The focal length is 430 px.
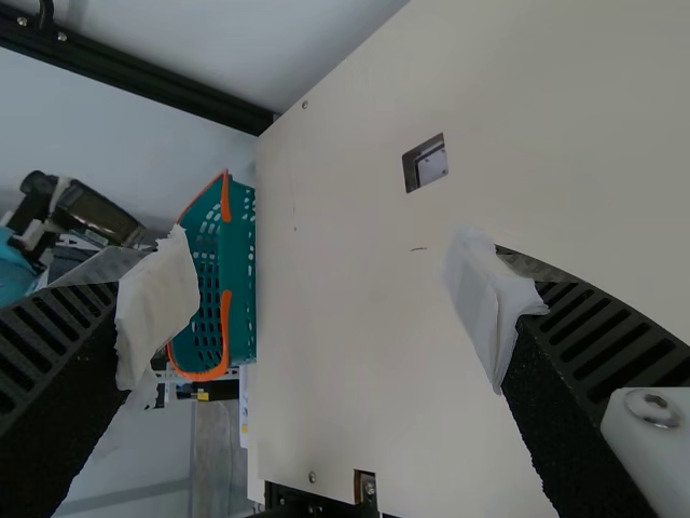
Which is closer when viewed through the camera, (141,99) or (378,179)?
(378,179)

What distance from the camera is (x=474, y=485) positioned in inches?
15.48

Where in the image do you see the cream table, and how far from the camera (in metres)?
(357, 357), 0.535 metres

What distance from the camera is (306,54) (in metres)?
0.68

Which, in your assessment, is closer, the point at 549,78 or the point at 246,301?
the point at 549,78

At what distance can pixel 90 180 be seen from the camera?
3.438 feet

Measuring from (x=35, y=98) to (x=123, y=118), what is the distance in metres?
0.14

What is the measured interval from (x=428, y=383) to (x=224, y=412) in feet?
7.40

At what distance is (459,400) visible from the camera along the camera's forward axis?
417 mm

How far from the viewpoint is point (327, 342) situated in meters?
0.58

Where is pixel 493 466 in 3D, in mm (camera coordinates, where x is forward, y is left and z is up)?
(382, -134, -189)

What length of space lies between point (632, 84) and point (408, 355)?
0.33 meters

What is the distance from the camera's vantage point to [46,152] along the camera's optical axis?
915 millimetres

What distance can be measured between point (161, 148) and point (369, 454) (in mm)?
767

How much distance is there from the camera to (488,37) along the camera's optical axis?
1.429 feet

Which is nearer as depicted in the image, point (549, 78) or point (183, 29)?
point (549, 78)

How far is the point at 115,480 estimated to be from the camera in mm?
2386

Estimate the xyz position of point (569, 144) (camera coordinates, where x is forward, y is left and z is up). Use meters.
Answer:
(0.362, -0.193, 0.099)
